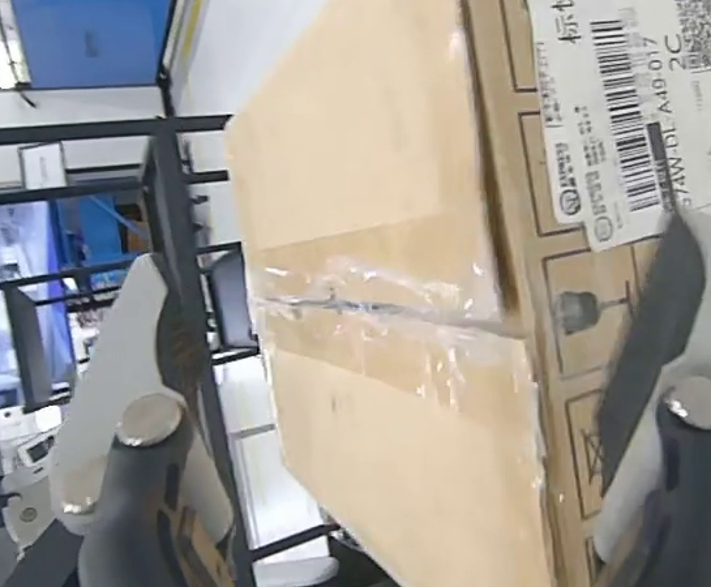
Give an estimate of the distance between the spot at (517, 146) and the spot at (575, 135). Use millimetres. 21
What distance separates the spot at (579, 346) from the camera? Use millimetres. 178
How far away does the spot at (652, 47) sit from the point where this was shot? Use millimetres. 183
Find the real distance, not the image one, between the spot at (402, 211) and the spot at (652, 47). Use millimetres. 96
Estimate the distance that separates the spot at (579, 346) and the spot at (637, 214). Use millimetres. 45
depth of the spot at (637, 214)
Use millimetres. 184
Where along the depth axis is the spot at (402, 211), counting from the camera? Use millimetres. 204
